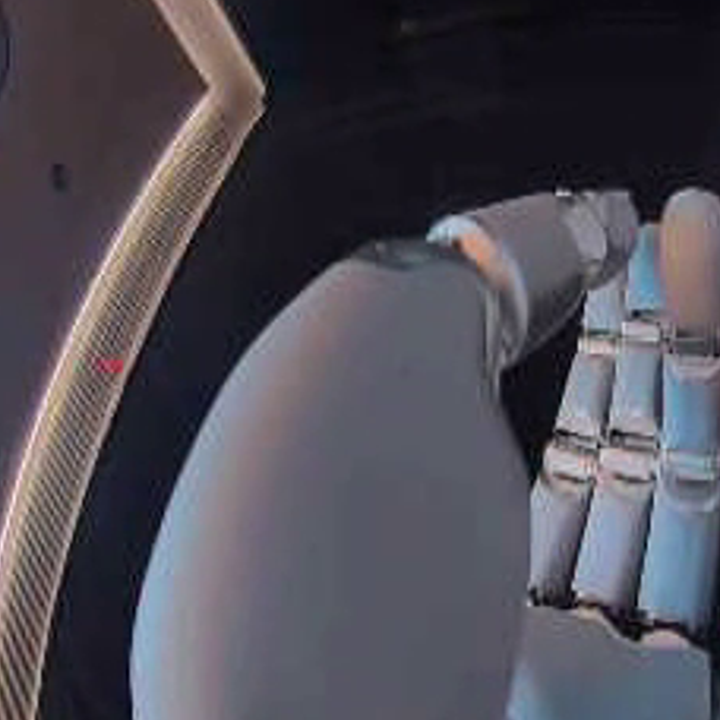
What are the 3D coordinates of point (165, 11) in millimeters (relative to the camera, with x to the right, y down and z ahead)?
(-808, -1032, 1401)

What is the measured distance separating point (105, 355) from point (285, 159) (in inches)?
33.32

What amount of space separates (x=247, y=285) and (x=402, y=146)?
1.825 feet

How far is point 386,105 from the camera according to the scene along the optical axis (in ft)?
4.190

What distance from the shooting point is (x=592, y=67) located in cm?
89.9

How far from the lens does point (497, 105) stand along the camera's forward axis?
102.1cm

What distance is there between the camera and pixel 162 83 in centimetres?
146.8

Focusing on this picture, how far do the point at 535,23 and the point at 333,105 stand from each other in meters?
0.726

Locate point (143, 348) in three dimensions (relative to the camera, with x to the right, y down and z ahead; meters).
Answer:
(-0.806, -0.030, 1.527)

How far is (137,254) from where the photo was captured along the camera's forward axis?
4.907 ft

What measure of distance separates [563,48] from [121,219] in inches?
60.11

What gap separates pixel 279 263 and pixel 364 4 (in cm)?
86.4

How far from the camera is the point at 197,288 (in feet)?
4.764

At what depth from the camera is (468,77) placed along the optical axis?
1.126 m

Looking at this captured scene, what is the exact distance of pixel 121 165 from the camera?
1.427 meters

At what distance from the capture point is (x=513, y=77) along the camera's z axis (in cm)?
103.2

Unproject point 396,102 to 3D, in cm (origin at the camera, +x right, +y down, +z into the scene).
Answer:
(8.8, -64.5, 125.6)

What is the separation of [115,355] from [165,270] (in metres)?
0.309

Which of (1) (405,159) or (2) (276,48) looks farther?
(2) (276,48)
